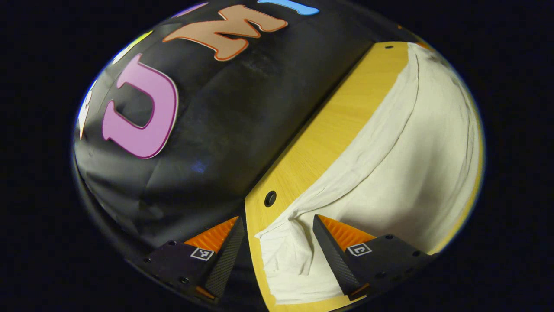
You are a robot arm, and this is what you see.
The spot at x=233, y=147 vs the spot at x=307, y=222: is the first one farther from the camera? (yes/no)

Yes.

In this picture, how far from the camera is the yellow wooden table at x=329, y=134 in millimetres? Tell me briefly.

Somewhere near 326 millimeters.

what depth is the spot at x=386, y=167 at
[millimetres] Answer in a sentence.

The spot at x=386, y=167 sits about 157 millimeters away.

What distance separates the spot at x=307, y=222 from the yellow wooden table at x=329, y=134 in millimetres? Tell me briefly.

About 236 millimeters apart.

